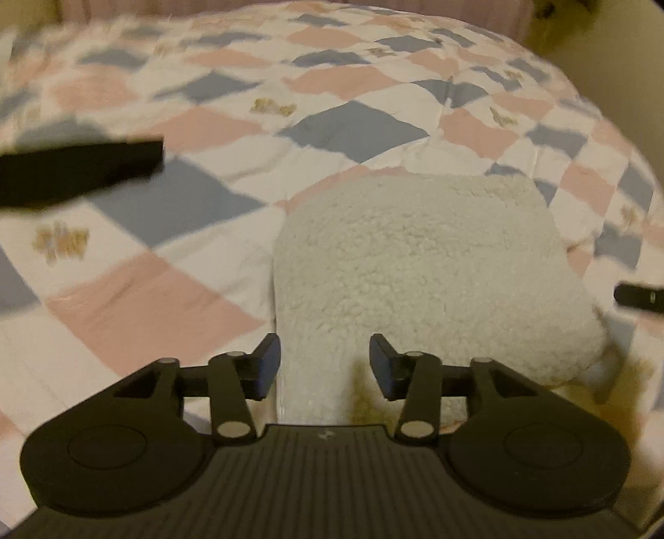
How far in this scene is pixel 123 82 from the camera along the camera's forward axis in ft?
1.329

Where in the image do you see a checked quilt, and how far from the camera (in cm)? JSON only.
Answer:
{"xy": [173, 266], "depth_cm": 26.7}

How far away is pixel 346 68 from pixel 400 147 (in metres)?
0.224

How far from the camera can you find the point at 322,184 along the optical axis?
0.354m

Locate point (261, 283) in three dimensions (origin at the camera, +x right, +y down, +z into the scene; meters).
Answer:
(-0.063, 0.012, 0.279)

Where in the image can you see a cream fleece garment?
(420,266)

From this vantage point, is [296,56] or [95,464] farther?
[296,56]

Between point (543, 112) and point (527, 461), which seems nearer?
point (527, 461)

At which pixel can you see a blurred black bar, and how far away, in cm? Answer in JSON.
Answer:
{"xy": [80, 174], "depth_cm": 26.3}

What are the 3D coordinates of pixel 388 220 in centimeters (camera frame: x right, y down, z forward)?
(4.6, -4.0, 25.1)

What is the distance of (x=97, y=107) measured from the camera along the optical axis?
1.189 ft

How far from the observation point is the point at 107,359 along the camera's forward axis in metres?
0.210

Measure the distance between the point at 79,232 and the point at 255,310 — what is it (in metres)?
0.216

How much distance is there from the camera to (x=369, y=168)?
1.220 ft

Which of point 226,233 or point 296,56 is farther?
point 296,56

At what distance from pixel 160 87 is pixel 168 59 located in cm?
13.1

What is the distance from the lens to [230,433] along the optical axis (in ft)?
0.196

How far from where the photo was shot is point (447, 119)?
1.474 ft

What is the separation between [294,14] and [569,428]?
97.6 centimetres

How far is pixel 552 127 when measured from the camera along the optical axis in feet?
1.680
